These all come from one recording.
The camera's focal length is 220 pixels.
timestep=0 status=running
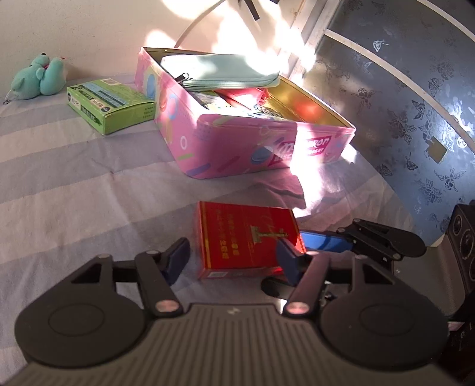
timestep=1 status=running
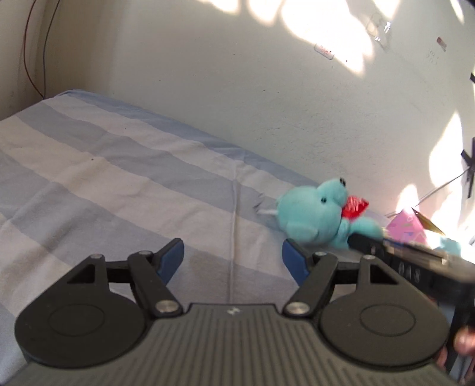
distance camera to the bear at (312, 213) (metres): 0.21
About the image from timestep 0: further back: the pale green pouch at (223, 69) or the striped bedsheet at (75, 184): pale green pouch
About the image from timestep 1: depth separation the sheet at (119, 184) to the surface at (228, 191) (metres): 0.06
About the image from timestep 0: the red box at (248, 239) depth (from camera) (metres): 0.16
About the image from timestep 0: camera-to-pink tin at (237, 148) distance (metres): 0.21
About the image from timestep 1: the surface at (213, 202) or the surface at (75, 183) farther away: surface at (213, 202)
